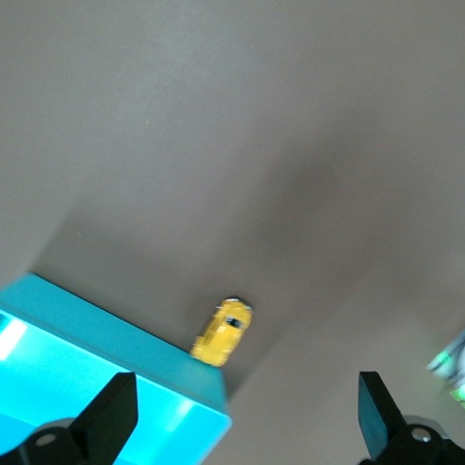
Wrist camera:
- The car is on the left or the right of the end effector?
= left
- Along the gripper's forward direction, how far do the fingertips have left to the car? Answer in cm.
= 34
